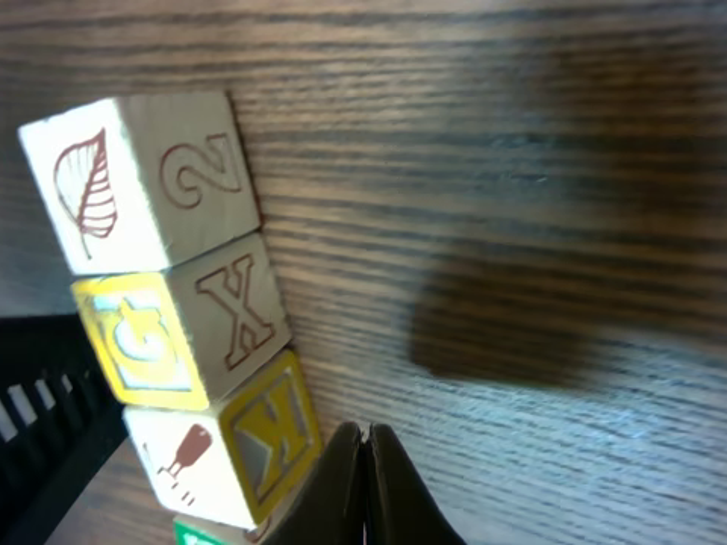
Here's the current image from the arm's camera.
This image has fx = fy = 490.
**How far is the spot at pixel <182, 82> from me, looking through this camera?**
10.9 centimeters

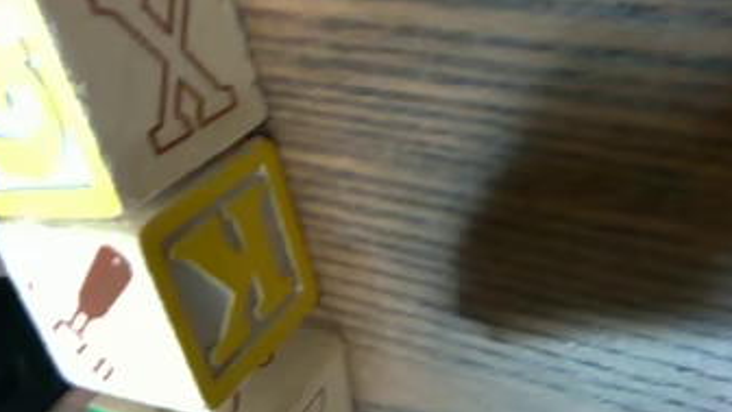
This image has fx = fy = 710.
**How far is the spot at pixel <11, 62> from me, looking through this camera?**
8.0 centimeters

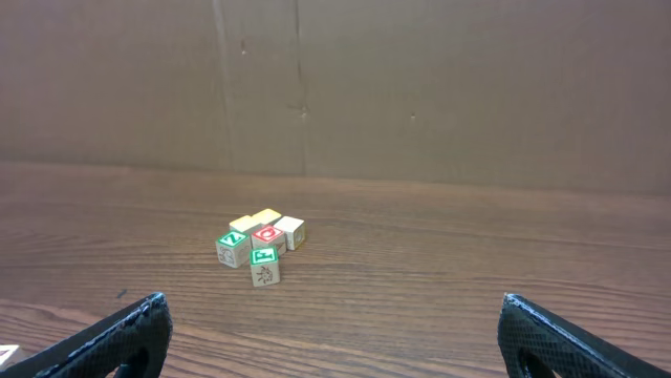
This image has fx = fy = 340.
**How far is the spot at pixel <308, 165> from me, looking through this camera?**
63.9 centimeters

